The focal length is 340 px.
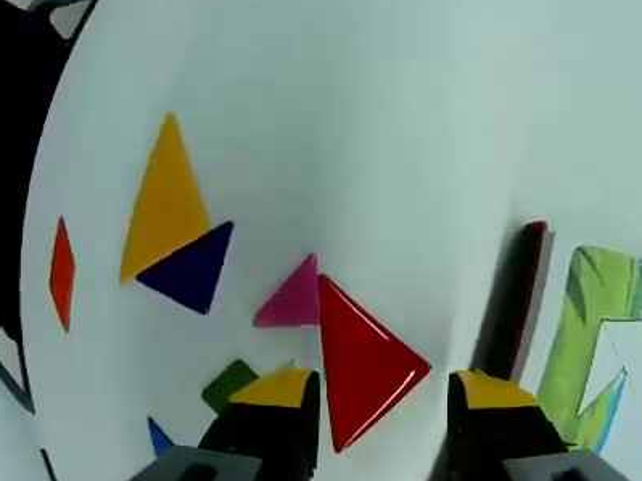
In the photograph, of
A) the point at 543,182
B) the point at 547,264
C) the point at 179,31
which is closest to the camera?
the point at 547,264

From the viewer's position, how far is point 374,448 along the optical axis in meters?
0.13

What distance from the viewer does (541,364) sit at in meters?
0.10

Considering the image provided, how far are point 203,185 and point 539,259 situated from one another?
0.459 ft

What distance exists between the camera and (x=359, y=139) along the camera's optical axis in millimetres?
133

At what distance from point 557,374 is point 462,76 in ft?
0.44

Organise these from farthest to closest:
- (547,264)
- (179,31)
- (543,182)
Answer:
(179,31)
(543,182)
(547,264)

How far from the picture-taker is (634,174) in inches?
4.53

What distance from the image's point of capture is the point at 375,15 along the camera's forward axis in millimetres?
132

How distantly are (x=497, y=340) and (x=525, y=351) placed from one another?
0.02 meters

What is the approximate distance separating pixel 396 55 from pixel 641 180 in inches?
5.61

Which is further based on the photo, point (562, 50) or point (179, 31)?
point (179, 31)

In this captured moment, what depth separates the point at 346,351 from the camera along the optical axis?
134 millimetres

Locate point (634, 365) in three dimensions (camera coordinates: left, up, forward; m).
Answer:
(-0.137, -0.062, 0.097)

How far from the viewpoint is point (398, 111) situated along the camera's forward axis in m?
0.13

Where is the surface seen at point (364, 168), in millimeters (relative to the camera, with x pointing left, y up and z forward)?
(-17, 29, 133)

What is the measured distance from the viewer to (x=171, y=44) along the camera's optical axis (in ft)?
0.48

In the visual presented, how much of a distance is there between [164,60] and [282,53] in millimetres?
66

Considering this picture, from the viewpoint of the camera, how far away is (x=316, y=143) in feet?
0.45

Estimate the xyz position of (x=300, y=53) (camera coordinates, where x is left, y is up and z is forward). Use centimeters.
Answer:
(1.2, 8.3, 13.7)

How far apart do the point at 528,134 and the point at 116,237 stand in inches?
7.88

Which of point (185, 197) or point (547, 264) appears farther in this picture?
point (185, 197)

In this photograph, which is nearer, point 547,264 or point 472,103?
point 547,264
